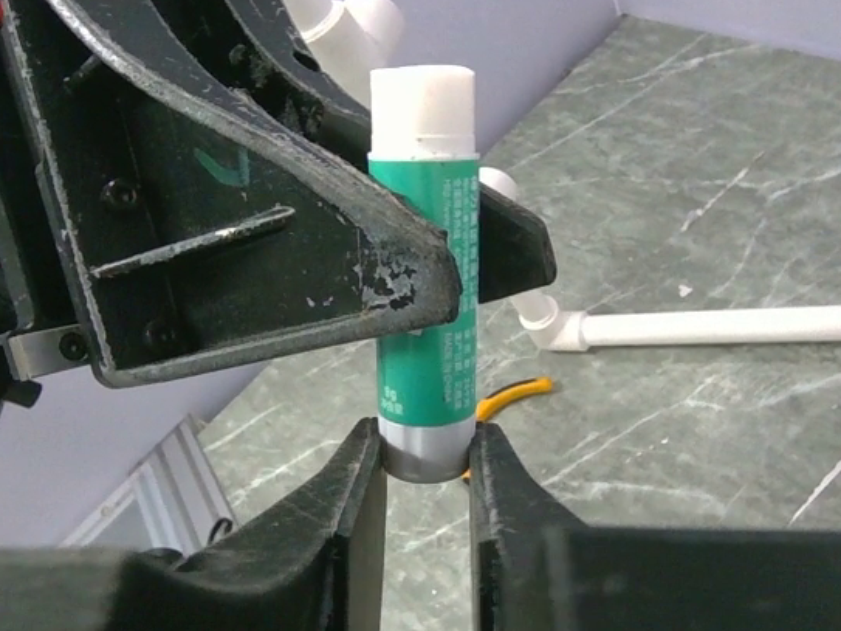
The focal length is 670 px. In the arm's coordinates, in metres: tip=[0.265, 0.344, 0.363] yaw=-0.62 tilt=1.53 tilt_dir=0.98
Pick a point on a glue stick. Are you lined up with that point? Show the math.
Glue stick: at (423, 160)
Where the gripper would land if it went straight down: (435, 436)
Error right in the picture ≈ 0.028 m
Error up in the picture ≈ 0.015 m
Picture right, in the arm's axes = (cos(yaw), sin(yaw)) = (cos(-0.62), sin(-0.62)) = (0.814, -0.581)
Picture up, in the arm's axes = (-sin(yaw), cos(yaw)) = (0.581, 0.814)
Move = error right × picture right + error up × picture up = 0.028 × (0.814, -0.581) + 0.015 × (0.581, 0.814) = (0.032, -0.004) m
Target = tip + move = (0.265, 0.344) + (0.032, -0.004) = (0.297, 0.340) m
Length of the move = √(0.032² + (-0.004)²) = 0.032 m
Lined up (within 0.02 m)? 0.032 ≥ 0.02, so no
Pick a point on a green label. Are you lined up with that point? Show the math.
Green label: at (423, 358)
Where the gripper would land if it went straight down: (435, 436)
Error right in the picture ≈ 0.015 m
Error up in the picture ≈ -0.004 m
Picture right, in the arm's axes = (cos(yaw), sin(yaw)) = (cos(-0.62), sin(-0.62)) = (0.814, -0.581)
Picture up, in the arm's axes = (-sin(yaw), cos(yaw)) = (0.581, 0.814)
Move = error right × picture right + error up × picture up = 0.015 × (0.814, -0.581) + (-0.004) × (0.581, 0.814) = (0.010, -0.012) m
Target = tip + move = (0.265, 0.344) + (0.010, -0.012) = (0.275, 0.332) m
Length of the move = √(0.010² + (-0.012)²) = 0.016 m
Lined up (within 0.02 m)? 0.016 < 0.02, so yes
